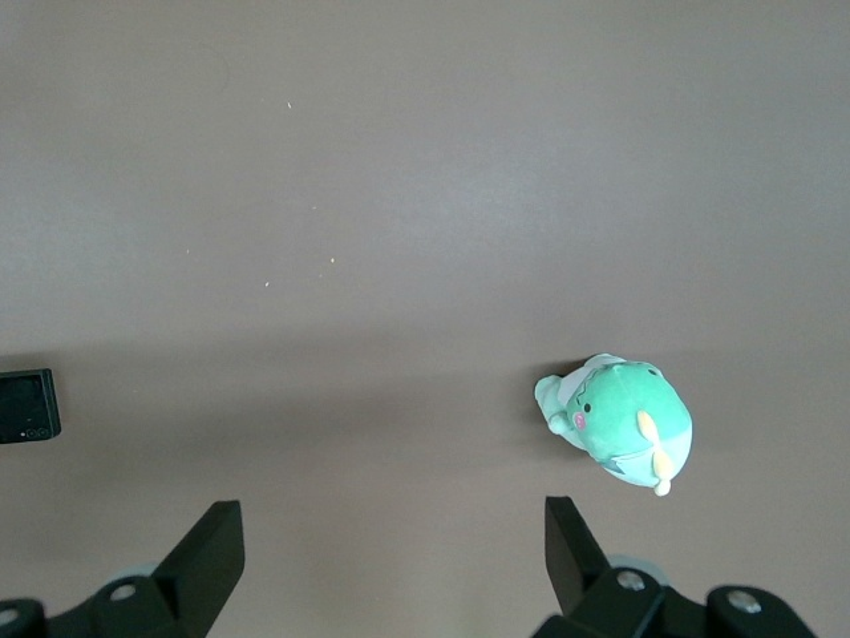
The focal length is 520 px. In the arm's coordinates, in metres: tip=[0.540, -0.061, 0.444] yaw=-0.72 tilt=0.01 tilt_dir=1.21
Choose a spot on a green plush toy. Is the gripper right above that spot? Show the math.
Green plush toy: at (618, 424)
Spot straight below the gripper: (416, 332)
Offset right in the picture ≈ 0.175 m
Offset up in the picture ≈ -0.060 m
Picture right, in the arm's axes = (cos(yaw), sin(yaw)) = (cos(-0.72), sin(-0.72)) = (0.752, -0.659)
Picture up, in the arm's axes = (-sin(yaw), cos(yaw)) = (0.659, 0.752)
Move = offset right × picture right + offset up × picture up = 0.175 × (0.752, -0.659) + (-0.060) × (0.659, 0.752) = (0.092, -0.160) m
Goal = tip + move = (0.540, -0.061) + (0.092, -0.160) = (0.632, -0.221) m
Length of the move = √(0.092² + (-0.160)²) = 0.185 m
Lined up (within 0.02 m)? 0.185 ≥ 0.02, so no
